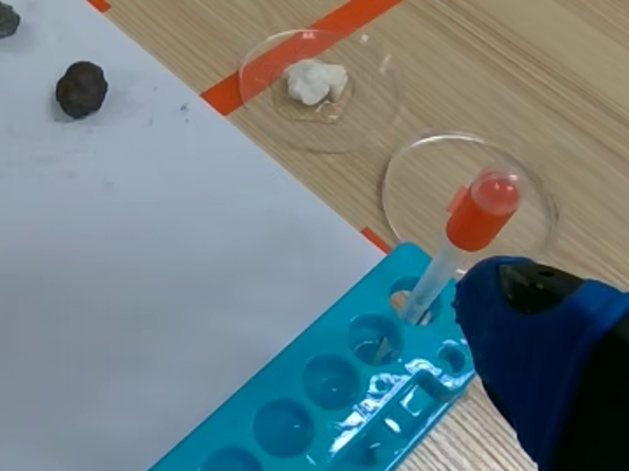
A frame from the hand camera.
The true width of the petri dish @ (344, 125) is 0.09 meters.
